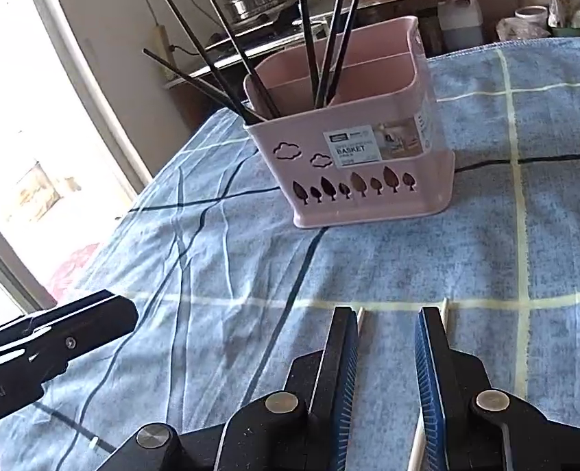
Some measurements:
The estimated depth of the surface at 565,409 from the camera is 6.5 inches.
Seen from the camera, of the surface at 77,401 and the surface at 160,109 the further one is the surface at 160,109.
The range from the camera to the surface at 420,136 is 11.5 inches.
